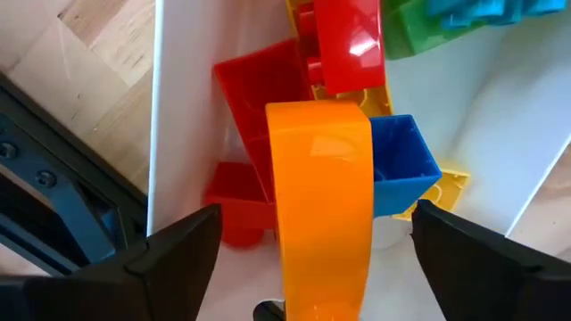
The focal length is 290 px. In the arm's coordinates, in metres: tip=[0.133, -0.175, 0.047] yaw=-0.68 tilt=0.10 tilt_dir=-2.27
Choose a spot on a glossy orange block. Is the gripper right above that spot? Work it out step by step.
Glossy orange block: pixel (323, 196)
Spot straight below the gripper: (314, 213)
Gap right in the picture ≈ 0.001 m
Gap up in the picture ≈ 0.018 m
Picture right, in the arm's axes = (cos(yaw), sin(yaw)) = (cos(-0.68), sin(-0.68)) = (0.778, -0.629)
Picture up, in the arm's axes = (-sin(yaw), cos(yaw)) = (0.629, 0.778)
Move = gap right × picture right + gap up × picture up = 0.001 × (0.778, -0.629) + 0.018 × (0.629, 0.778) = (0.012, 0.013) m
Target = tip + move = (0.133, -0.175) + (0.012, 0.013) = (0.145, -0.162) m
Distance to move = √(0.012² + 0.013²) = 0.018 m
Lined up (within 0.02 m)? 0.018 < 0.02, so yes
